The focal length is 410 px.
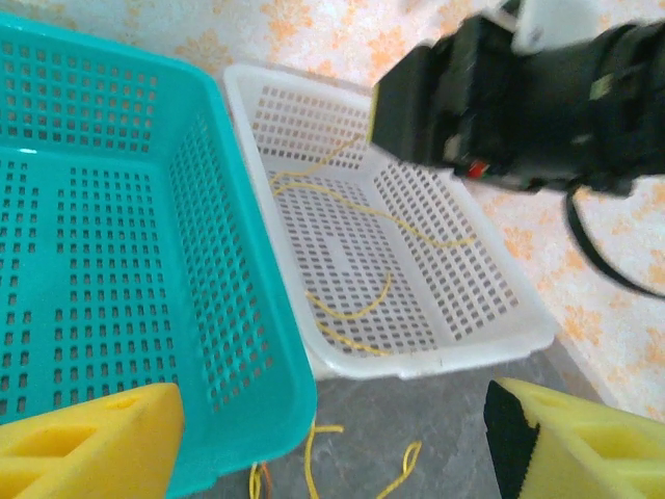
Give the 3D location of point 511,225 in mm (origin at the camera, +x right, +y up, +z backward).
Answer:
(280, 39, -619)

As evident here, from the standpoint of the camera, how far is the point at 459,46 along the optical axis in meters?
0.176

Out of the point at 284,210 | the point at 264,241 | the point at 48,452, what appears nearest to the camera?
the point at 48,452

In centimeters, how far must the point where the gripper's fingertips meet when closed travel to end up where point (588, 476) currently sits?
5.1

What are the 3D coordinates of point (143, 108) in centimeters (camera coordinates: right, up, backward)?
(-17.3, 13.3, -38.1)

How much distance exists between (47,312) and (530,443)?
0.315 m

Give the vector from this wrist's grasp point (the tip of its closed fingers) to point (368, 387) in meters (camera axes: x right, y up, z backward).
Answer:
(0.036, -0.089, -0.276)

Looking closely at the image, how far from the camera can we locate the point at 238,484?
274mm

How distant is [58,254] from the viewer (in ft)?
1.031

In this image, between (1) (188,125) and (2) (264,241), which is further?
(1) (188,125)

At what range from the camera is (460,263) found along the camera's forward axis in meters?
0.449

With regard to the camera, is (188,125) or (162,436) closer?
(162,436)

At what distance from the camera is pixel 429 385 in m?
0.403

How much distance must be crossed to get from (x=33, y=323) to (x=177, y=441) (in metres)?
0.249

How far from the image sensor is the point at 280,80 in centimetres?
44.6

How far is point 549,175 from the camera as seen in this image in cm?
18.4

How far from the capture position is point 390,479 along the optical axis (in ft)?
1.061

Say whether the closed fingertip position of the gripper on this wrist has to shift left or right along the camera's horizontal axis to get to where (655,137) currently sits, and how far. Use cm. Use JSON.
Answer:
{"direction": "right", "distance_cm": 11.3}

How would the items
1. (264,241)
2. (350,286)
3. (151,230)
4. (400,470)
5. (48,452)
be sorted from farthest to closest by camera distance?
(350,286)
(151,230)
(400,470)
(264,241)
(48,452)

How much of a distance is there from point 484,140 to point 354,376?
0.149m

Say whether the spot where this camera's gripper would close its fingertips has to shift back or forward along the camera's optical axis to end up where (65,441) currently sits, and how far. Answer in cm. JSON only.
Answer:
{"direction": "back", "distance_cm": 2.1}

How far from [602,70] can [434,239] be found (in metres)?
0.334

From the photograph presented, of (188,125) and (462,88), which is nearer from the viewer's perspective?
(462,88)

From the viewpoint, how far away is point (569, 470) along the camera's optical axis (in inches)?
2.42

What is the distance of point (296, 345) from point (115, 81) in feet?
0.954

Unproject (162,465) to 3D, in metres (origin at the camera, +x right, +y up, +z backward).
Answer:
(-0.035, -0.045, -0.085)

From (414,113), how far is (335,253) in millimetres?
263
